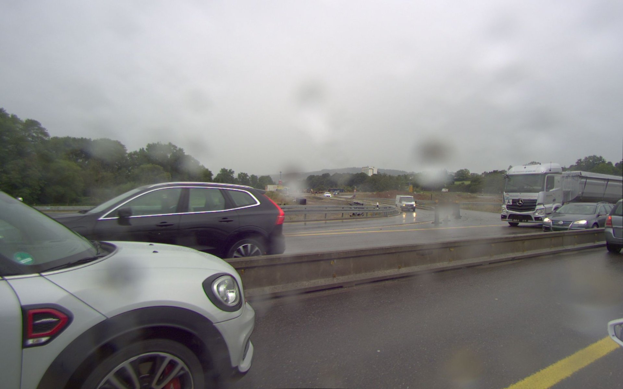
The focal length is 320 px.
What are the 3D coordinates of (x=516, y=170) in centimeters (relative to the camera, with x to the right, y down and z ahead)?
(1195, -152, 1883)

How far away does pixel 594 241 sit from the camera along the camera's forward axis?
9293 mm

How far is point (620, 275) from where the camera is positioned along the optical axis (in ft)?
28.1

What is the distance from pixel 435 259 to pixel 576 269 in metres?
6.04

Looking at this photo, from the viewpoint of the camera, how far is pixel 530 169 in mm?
18216

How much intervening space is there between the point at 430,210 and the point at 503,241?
52.2 feet

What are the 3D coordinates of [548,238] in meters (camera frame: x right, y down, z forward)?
(6.72, 1.16, 9.15)

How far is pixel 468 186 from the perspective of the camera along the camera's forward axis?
22.4 metres

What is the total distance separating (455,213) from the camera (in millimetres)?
27430

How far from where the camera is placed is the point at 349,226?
15.4 meters

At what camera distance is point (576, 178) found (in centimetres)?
1961

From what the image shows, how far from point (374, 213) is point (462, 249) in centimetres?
2288

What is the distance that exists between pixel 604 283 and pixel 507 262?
12.5 ft

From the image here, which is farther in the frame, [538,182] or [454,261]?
[538,182]

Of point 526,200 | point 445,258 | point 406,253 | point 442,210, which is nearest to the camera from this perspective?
point 406,253

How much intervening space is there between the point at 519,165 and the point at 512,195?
1763 millimetres

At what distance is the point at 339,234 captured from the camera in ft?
39.8

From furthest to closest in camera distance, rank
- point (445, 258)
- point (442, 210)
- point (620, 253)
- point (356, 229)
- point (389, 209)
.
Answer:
1. point (389, 209)
2. point (442, 210)
3. point (356, 229)
4. point (620, 253)
5. point (445, 258)

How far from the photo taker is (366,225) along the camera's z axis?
52.8 ft

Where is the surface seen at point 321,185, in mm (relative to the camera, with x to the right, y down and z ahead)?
(143, -214, 6294)

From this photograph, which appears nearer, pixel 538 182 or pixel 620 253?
pixel 620 253

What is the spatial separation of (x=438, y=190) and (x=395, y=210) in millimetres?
13968

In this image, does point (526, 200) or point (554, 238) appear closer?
point (554, 238)
